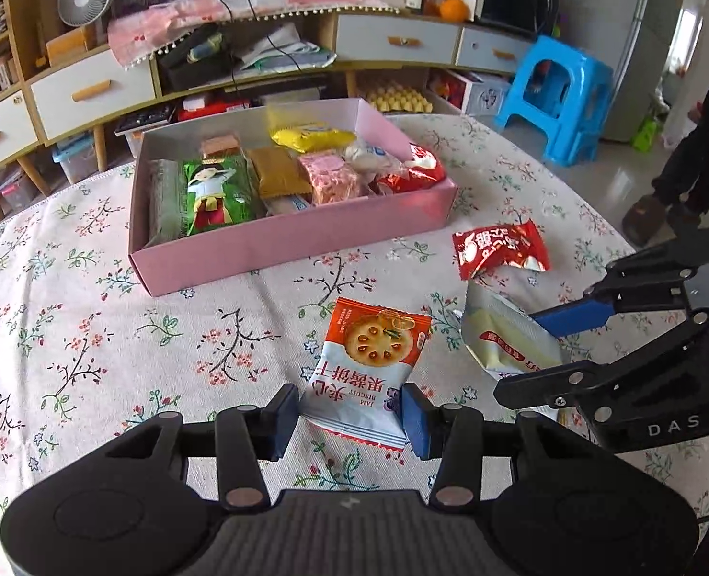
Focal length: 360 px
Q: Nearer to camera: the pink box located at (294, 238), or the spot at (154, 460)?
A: the spot at (154, 460)
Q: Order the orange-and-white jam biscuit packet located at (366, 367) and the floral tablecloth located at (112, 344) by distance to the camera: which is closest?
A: the orange-and-white jam biscuit packet
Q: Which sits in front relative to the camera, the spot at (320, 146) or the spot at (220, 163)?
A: the spot at (220, 163)
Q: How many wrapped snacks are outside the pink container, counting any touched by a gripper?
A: There are three wrapped snacks outside the container.
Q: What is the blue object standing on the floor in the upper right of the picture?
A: It is a blue plastic stool, or a stack of them.
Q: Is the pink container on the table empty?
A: No, it holds snacks.
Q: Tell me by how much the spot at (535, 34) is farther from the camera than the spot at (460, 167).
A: ~66.0 cm
